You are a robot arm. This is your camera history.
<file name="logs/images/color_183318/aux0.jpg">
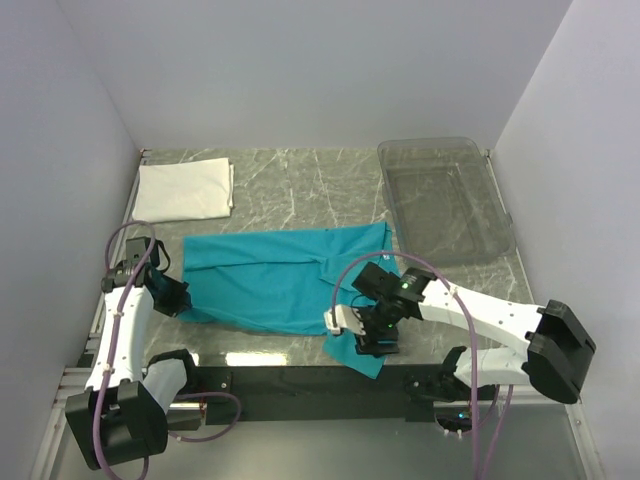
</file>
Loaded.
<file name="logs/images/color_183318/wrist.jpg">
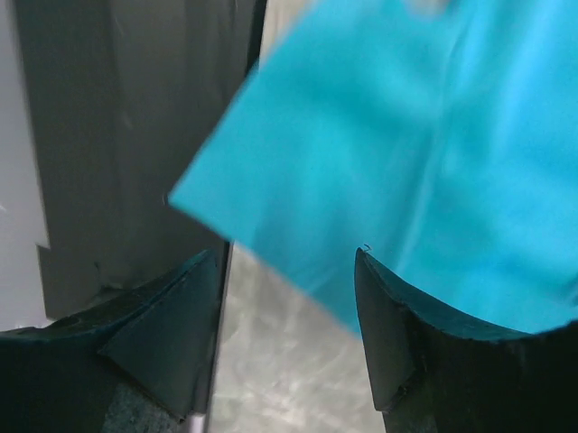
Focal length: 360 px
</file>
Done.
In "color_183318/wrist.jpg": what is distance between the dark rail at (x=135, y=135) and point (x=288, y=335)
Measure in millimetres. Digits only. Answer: 151
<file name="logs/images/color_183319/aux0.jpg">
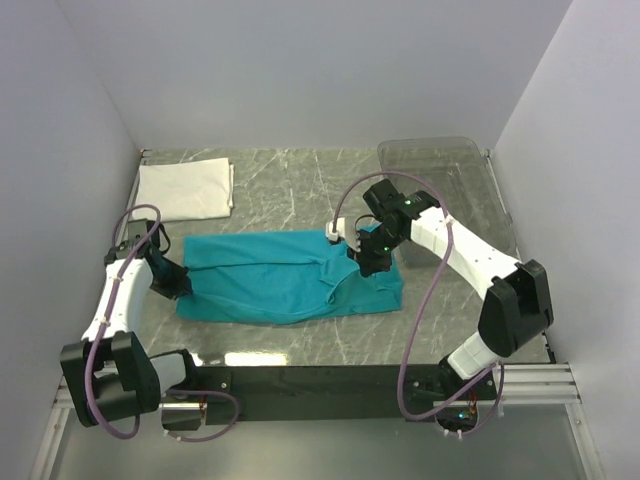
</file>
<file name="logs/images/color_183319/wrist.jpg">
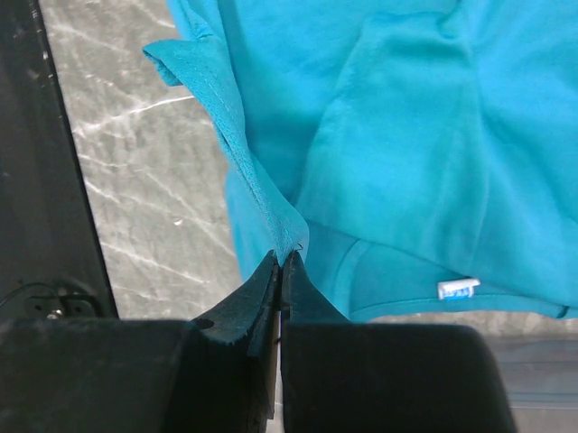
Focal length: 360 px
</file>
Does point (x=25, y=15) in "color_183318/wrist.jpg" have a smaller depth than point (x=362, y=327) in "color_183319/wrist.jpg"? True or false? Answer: false
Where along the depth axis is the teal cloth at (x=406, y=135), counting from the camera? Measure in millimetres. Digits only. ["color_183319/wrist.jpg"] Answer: 230
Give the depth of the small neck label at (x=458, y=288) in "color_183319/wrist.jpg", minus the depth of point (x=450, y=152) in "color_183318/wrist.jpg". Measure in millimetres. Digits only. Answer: 106
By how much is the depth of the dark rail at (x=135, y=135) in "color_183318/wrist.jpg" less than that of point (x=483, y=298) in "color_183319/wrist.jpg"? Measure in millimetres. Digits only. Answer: 84
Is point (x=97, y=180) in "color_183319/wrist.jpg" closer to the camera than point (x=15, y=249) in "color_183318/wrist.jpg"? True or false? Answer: false
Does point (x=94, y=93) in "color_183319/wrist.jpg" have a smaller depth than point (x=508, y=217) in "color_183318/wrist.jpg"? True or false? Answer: false
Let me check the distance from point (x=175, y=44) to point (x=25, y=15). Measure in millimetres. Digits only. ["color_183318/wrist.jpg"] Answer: 71
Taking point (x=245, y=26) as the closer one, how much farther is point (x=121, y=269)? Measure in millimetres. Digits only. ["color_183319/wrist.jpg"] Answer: 80
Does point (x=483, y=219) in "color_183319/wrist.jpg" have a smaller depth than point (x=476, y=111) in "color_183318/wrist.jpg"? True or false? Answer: false
